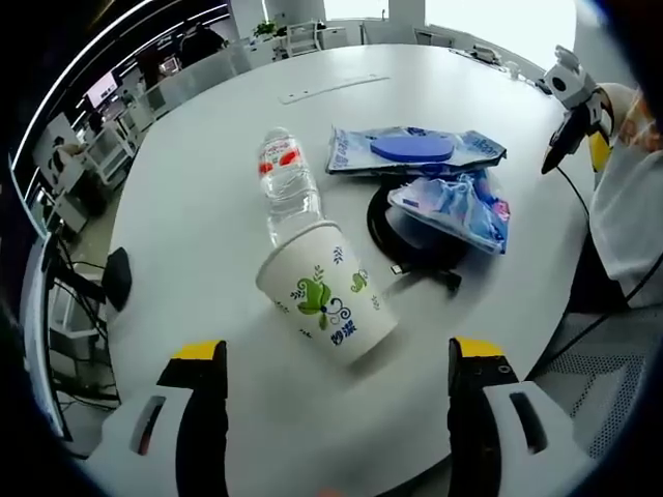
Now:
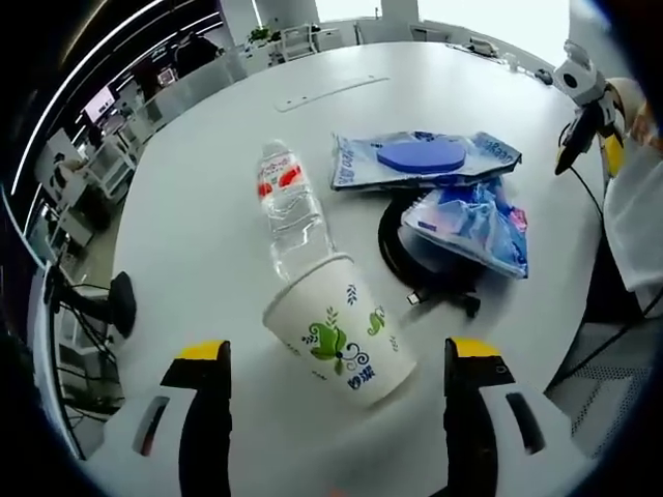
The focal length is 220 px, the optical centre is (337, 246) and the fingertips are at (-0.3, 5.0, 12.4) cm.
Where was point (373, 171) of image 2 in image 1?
[366, 159]
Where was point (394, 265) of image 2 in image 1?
[379, 240]
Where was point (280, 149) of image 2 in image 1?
[282, 134]
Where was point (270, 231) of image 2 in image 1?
[268, 208]
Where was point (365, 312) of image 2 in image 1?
[349, 272]
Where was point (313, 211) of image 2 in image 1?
[309, 187]
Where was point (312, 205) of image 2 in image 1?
[308, 182]
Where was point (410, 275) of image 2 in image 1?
[395, 251]
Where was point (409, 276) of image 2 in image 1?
[394, 252]
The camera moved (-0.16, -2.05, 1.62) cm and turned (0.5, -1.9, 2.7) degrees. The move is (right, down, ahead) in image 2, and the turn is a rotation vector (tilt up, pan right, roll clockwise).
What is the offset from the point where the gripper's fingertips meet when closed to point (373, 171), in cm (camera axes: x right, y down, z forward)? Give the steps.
Match in image 1: (366, 159)
Lens distortion: too large to triangulate
Estimated depth ≈ 22.1 cm
Right of the camera ≈ 3.8 cm
Down from the camera ≈ -7.9 cm
From the fingertips = (right, down, depth) - fingertips = (3.8, -7.9, 22.1) - (-0.3, 5.0, 12.4) = (4.1, -12.9, 9.7) cm
Between the fingers? no
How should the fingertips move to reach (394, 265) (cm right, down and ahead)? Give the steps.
Match in image 1: (379, 240)
Lens distortion: small
With the camera's turn undone = (379, 240) rotated by (-0.5, 1.9, -2.7) degrees = (386, 240)
Disparity in y = 240 - 265 = -25 px
Pixels from centre = 240 - 246 = -6 px
Depth = (focal length · move down - pixels from centre · move ahead) / disparity = (220 · (-2.05) - (-6) · 1.62) / (-25) = (-451 - (-9.72)) / (-25) = -441.28 / (-25) = 17.7 cm
Right of the camera ≈ 4.7 cm
Down from the camera ≈ 1.6 cm
From the fingertips = (right, down, depth) - fingertips = (4.7, 1.6, 17.7) - (-0.3, 5.0, 12.4) = (5.0, -3.4, 5.3) cm
Between the fingers? no
